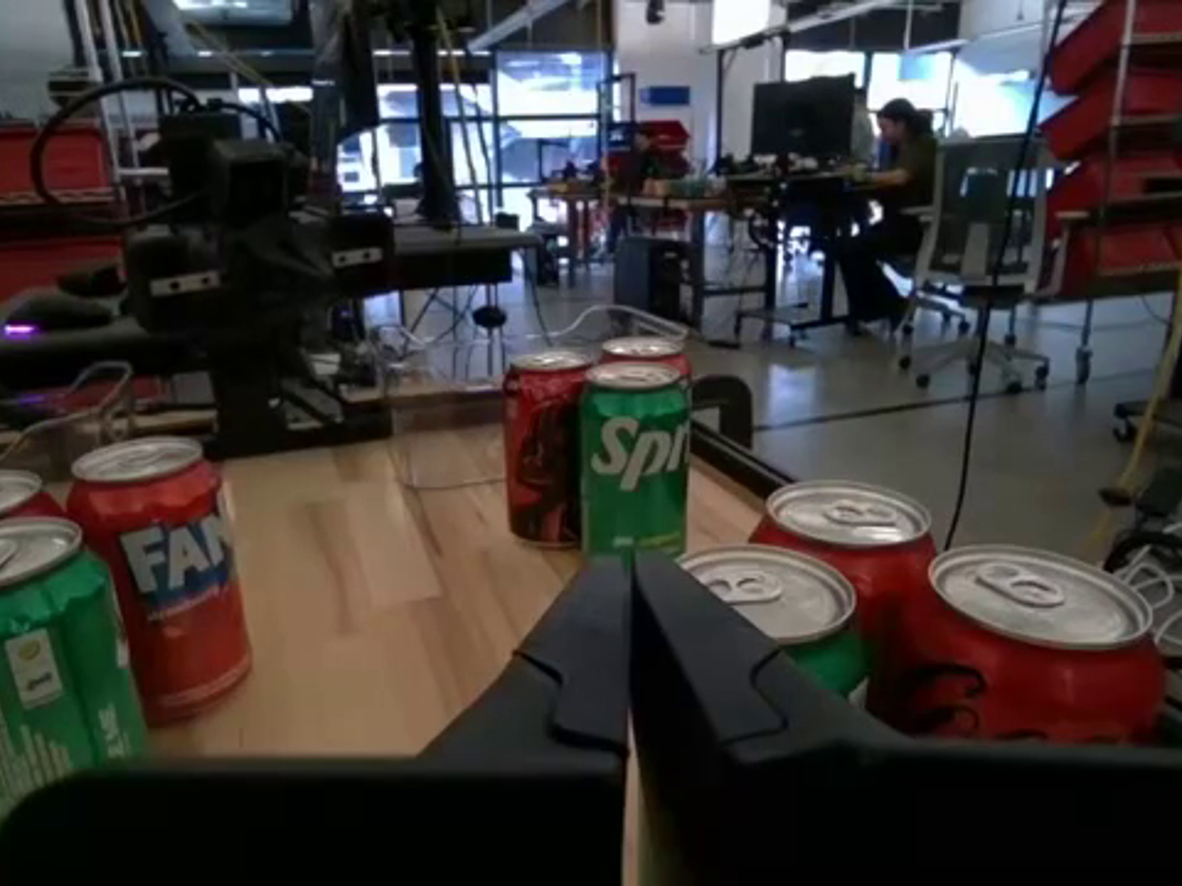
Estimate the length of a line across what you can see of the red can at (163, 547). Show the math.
True span ≈ 12.8 cm
Edge pixels: (125, 445), (221, 698)
Apparent span = √((221 - 125)² + (698 - 445)²) = 271 px
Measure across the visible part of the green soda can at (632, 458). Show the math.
True span ≈ 6.1 cm
Edge pixels: (582, 458), (688, 458)
Apparent span = 688 - 582 = 106 px
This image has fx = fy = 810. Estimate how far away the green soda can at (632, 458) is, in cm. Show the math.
Distance from the camera = focal length × true span / apparent span = 810 × 6.1 / 106 = 46.6 cm
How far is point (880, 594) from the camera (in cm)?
25.6
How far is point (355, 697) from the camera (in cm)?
38.9
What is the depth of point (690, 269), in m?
4.80
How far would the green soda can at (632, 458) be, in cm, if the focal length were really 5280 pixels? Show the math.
Distance from the camera = focal length × true span / apparent span = 5280 × 6.1 / 106 = 303.8 cm
